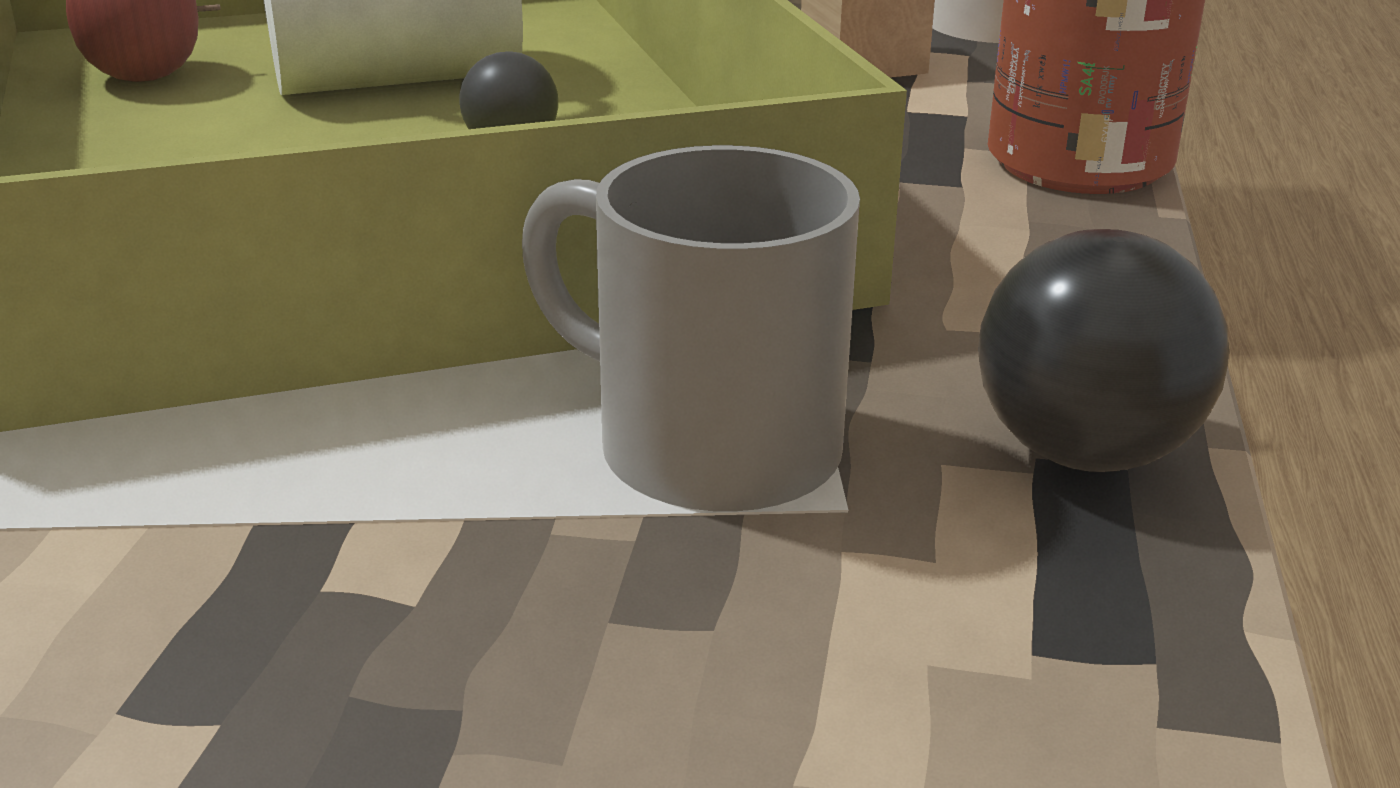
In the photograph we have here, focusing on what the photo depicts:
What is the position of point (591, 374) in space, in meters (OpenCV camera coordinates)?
(-0.034, -0.006, 0.472)

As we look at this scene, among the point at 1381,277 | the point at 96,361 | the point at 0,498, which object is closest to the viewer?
the point at 0,498

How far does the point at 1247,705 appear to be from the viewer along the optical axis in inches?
13.61

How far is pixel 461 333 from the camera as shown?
0.471m

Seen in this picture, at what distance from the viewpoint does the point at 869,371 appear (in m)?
0.478

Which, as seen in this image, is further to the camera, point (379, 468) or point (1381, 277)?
point (1381, 277)

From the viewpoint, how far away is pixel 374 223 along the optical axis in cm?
44.5

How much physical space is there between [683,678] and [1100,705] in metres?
0.095

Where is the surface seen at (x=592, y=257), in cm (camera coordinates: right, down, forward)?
(-3.3, -4.2, 47.2)

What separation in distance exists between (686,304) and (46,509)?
18.1cm

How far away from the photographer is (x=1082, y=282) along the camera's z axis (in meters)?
0.394

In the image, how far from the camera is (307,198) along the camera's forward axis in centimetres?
43.5

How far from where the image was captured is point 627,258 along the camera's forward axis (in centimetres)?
38.4

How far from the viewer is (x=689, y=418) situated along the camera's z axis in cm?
39.6

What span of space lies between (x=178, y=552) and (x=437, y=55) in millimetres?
336

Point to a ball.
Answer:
[507,92]

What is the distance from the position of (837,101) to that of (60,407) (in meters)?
0.248

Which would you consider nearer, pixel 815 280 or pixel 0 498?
pixel 815 280
